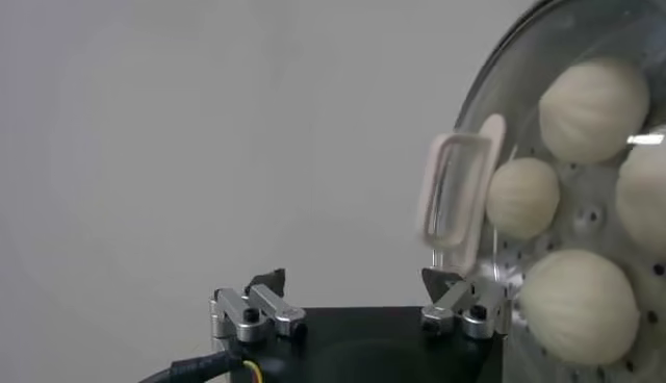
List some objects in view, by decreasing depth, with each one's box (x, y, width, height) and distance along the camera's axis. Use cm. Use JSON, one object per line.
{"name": "metal steamer pot", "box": [419, 0, 247, 383], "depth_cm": 33.3}
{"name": "white steamed bun", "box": [486, 158, 74, 81], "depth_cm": 30.2}
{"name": "white steamed bun", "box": [539, 58, 110, 105], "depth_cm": 22.9}
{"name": "white steamed bun", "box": [519, 250, 120, 115], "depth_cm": 22.7}
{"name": "white steamed bun", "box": [616, 143, 50, 116], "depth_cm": 16.7}

